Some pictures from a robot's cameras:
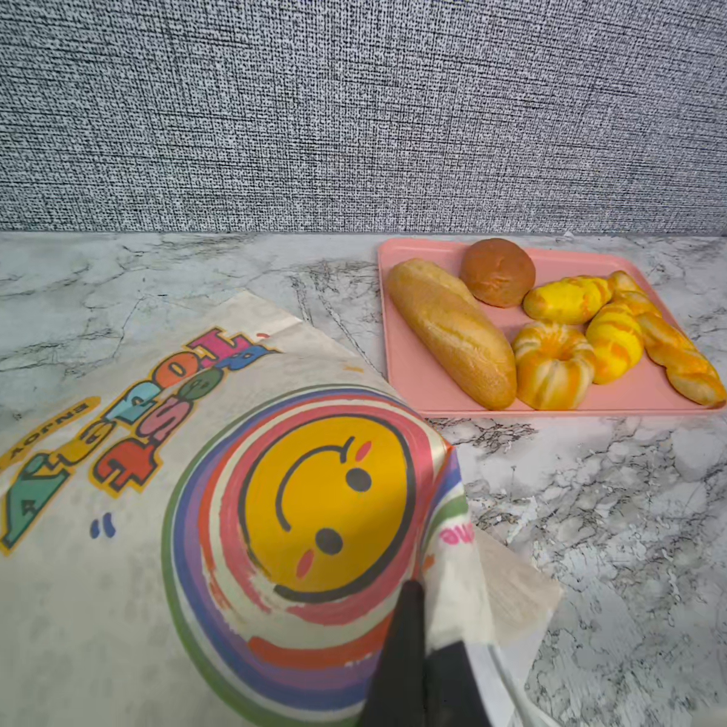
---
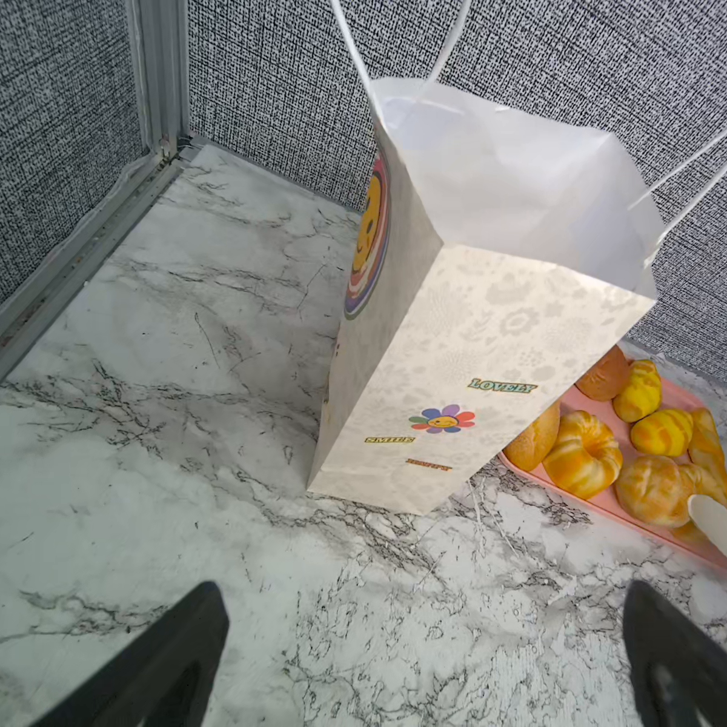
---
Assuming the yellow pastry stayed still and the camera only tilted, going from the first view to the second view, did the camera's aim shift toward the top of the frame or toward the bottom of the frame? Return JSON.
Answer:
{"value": "toward the top of the frame"}
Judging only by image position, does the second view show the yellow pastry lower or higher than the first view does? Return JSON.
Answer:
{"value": "lower"}
